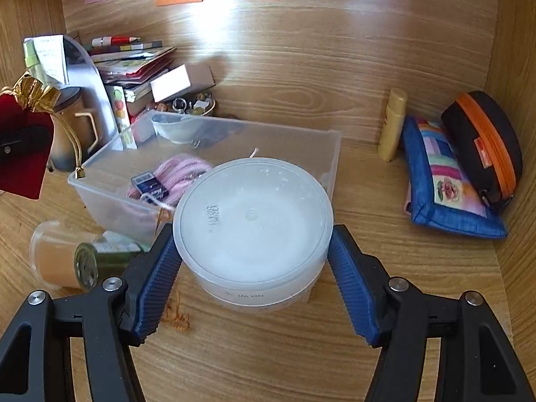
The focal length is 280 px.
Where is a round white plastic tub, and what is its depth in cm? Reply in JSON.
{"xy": [253, 222], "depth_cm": 10.3}
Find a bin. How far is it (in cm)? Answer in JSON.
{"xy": [320, 142], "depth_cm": 27.4}
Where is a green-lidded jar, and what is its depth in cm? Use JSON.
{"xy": [97, 260], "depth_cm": 15.1}
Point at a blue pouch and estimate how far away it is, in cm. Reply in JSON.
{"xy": [445, 191], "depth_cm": 20.9}
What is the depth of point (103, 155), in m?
0.27
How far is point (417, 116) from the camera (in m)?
0.33
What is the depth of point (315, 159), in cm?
28.7
